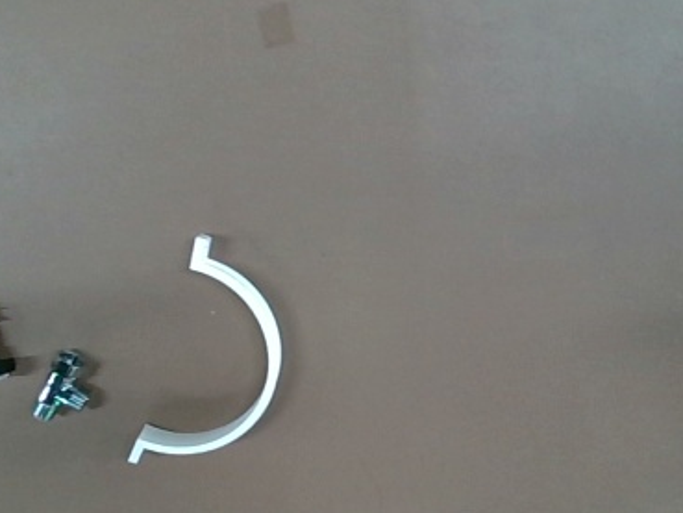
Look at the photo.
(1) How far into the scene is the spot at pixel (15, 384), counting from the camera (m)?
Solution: About 0.579 m
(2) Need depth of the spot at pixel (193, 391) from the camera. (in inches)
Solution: About 22.8 in
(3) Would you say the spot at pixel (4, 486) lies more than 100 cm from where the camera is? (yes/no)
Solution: No
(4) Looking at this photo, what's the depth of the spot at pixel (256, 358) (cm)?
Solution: About 57.4 cm
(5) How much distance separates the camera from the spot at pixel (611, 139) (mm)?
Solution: About 547 mm
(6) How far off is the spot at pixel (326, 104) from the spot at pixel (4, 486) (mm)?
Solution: About 418 mm
